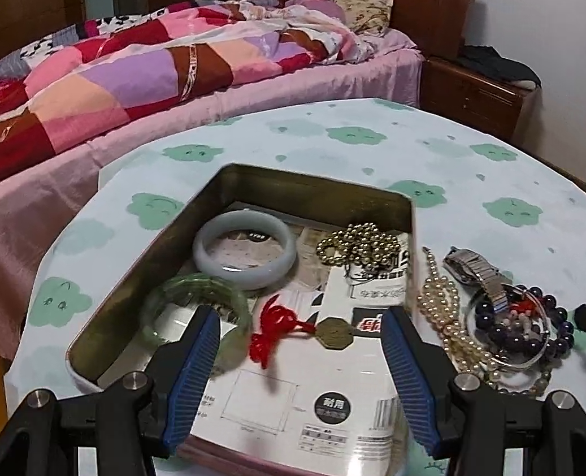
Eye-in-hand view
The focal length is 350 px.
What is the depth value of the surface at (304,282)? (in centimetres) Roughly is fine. 23 centimetres
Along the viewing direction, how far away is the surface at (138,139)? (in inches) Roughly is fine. 29 inches
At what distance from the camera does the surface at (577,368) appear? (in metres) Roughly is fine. 0.17 metres
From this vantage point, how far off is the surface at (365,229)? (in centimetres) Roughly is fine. 25 centimetres
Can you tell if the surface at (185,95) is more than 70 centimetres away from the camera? yes
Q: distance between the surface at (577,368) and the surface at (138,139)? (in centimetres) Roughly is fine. 87 centimetres
